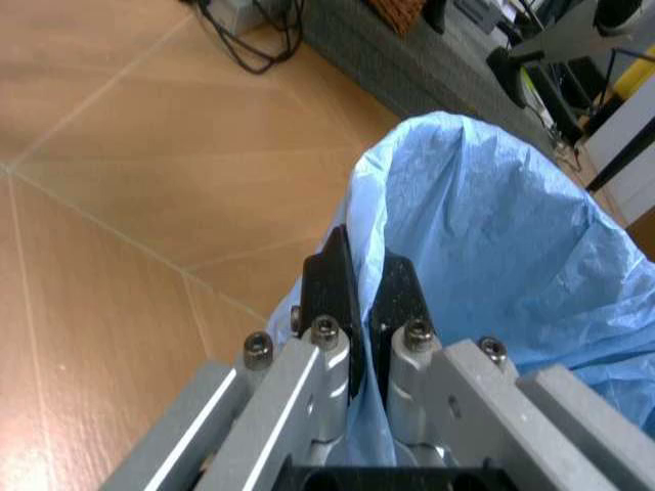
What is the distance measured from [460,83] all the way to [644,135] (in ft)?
1.76

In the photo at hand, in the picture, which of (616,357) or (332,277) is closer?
(332,277)

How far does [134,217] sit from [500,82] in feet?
3.56

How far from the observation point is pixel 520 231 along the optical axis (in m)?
0.21

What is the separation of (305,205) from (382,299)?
428mm

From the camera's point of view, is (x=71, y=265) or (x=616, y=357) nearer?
(x=616, y=357)

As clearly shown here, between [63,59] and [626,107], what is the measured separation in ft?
6.99

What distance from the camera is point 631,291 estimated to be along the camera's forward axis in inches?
7.58

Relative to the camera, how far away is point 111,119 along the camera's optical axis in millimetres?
430

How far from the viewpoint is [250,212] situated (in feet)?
1.52

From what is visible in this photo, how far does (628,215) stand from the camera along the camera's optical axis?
1.39 meters

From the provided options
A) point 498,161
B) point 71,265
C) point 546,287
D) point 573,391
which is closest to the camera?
point 573,391

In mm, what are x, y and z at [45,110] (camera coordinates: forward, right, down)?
(394, -336, -121)

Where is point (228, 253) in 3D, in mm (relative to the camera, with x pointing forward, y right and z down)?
(416, -121, 7)

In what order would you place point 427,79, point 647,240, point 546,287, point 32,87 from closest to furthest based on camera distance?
point 546,287
point 32,87
point 427,79
point 647,240

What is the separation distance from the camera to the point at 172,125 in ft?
1.55

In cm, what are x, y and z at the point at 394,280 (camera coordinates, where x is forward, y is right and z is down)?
(10.7, 2.3, 0.9)

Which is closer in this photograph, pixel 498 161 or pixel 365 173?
pixel 365 173

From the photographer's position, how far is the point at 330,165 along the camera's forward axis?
1.980ft

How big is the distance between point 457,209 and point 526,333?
9.0 centimetres

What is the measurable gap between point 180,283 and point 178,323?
0.04 m

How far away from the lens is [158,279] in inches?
14.15

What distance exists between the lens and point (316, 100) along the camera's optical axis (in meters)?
0.69
